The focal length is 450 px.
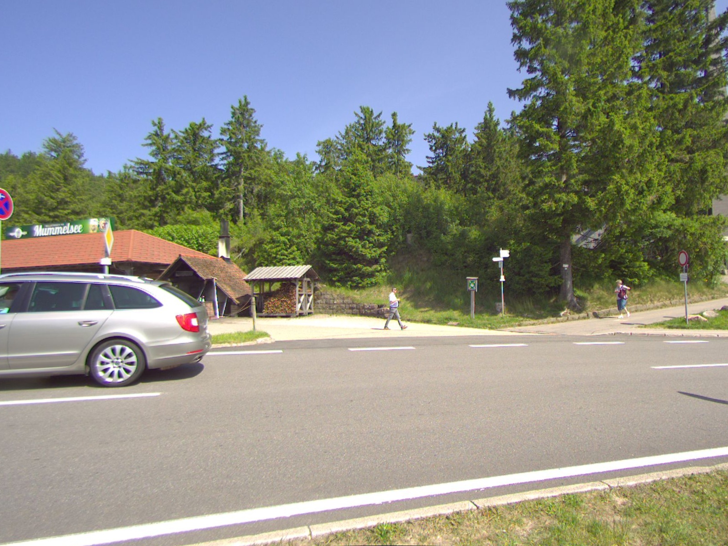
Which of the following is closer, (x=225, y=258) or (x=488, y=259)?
(x=488, y=259)

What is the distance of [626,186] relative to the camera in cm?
1752

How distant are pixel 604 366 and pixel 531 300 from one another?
15.2 meters

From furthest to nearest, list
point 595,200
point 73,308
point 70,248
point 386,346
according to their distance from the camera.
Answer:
1. point 70,248
2. point 595,200
3. point 386,346
4. point 73,308

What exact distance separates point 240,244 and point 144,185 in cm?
4673

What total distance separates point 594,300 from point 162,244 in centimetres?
2810

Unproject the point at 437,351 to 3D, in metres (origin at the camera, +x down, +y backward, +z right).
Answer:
(1.57, -9.22, 1.54)

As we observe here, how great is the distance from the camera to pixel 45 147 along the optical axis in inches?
2404

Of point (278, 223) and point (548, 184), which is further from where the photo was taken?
point (278, 223)

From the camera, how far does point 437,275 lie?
26260mm

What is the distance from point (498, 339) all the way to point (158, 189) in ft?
200

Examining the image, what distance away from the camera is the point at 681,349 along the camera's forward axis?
947 cm

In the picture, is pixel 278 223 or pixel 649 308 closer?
pixel 649 308

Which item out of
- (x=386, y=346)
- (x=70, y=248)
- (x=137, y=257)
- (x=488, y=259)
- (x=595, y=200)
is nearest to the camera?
(x=386, y=346)

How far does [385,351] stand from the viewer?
9017mm

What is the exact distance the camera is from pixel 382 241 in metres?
28.7

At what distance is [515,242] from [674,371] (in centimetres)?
1609

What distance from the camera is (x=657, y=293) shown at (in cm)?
2278

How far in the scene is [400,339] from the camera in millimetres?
11127

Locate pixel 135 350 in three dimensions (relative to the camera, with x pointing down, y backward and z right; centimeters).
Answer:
(103, -636, -312)

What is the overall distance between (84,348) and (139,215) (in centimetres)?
6267

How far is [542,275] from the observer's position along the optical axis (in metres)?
21.1

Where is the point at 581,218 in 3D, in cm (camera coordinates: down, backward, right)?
(-240, -1979, 990)
